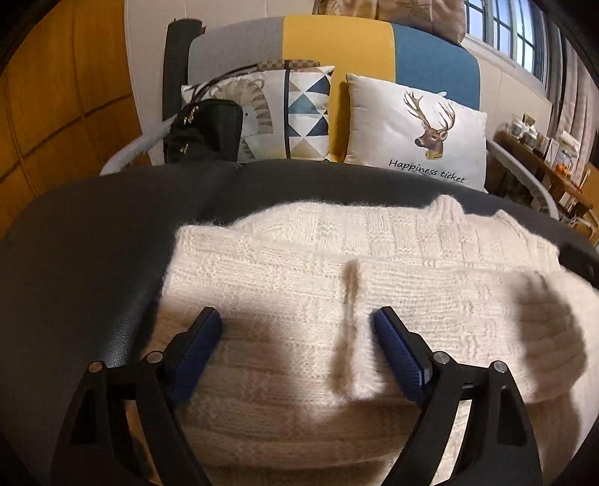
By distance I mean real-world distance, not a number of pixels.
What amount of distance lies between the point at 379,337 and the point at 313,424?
50 mm

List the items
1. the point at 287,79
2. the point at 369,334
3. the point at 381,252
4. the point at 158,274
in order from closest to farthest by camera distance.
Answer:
the point at 369,334 < the point at 381,252 < the point at 158,274 < the point at 287,79

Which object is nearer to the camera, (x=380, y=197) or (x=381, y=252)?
(x=381, y=252)

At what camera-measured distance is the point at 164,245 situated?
18.2 cm

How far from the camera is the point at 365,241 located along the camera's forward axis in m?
0.143

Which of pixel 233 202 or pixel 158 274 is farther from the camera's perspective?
pixel 233 202

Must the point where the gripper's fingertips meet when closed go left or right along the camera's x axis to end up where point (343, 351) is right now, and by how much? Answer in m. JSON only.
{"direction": "right", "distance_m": 0.023}

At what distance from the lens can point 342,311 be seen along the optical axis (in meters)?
0.112

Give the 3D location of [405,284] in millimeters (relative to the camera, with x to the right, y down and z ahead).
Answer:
(62, 19, 118)

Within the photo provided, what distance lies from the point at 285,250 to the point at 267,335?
52 mm

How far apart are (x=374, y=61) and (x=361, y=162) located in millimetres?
375

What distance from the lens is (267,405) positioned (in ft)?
0.268

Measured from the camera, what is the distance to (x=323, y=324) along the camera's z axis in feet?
0.354

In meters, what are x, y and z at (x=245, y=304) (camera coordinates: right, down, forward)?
(-0.026, 0.028, 0.113)

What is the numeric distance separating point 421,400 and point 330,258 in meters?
0.092

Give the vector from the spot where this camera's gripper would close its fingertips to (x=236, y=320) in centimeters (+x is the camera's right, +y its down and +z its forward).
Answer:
(-2.9, 0.0, -2.4)

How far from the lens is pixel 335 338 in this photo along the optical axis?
4.07 inches

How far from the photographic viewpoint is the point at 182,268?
0.121 meters

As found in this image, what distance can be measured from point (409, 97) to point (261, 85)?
431mm

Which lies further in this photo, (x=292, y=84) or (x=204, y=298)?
(x=292, y=84)

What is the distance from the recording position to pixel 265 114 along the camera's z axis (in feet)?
1.855

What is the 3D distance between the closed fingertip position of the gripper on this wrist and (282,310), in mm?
20

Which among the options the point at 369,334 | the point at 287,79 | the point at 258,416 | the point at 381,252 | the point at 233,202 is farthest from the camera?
the point at 287,79

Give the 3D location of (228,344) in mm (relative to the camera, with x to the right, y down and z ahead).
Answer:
(-32, 45, 99)

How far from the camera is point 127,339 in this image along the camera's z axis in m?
0.120

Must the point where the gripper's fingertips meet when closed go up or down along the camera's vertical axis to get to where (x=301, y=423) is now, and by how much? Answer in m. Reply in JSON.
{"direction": "down", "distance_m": 0.039}

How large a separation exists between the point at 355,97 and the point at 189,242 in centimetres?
66.6
